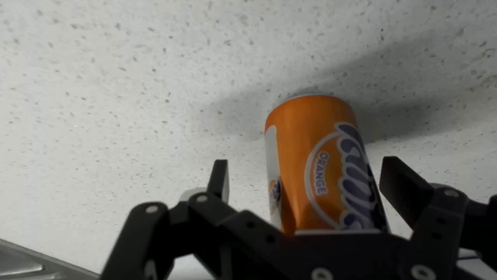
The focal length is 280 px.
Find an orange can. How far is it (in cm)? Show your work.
Position in the image: (314, 163)
Edges: (266, 168), (368, 162)
Span in the image = √((368 − 266)² + (168 − 162)²) = 102 px
Actual span ≈ 5.4 cm
Depth = focal length × actual span ÷ span in the image = 280 × 5.4 ÷ 102 = 14.8 cm
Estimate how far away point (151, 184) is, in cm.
25.4
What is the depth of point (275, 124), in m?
0.169
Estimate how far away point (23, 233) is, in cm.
34.8
